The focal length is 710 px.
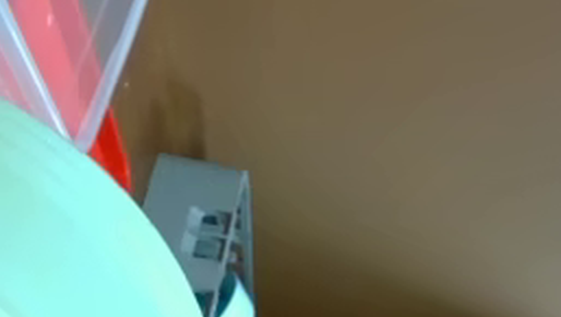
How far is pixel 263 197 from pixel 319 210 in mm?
78

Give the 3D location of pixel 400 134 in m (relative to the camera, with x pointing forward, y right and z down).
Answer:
(0.808, 0.132, -0.026)

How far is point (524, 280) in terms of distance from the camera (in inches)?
39.43

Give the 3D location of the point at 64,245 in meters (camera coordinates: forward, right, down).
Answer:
(0.071, -0.022, 0.009)

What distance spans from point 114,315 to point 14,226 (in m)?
0.013

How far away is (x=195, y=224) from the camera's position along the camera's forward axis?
2.411 feet

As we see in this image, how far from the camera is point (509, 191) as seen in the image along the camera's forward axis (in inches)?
33.55

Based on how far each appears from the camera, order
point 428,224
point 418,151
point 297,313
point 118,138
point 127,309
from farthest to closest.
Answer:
1. point 297,313
2. point 428,224
3. point 418,151
4. point 118,138
5. point 127,309

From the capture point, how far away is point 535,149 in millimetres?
791

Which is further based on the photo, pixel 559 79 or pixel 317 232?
pixel 317 232

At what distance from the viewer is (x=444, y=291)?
3.479 ft

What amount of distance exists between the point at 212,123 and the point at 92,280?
781mm

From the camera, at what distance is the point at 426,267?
3.344 ft

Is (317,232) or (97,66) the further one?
(317,232)

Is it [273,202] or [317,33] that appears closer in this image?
[317,33]

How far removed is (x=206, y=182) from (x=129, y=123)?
0.430 ft

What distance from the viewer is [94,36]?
1.000 ft

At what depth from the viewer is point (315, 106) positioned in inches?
31.24

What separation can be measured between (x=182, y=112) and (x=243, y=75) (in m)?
0.101

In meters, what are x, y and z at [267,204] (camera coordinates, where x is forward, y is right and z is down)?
(0.961, -0.019, 0.063)

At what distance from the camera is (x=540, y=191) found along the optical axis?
0.843 m

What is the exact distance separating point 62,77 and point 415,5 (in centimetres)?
44.0

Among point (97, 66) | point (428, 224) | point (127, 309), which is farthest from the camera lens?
point (428, 224)
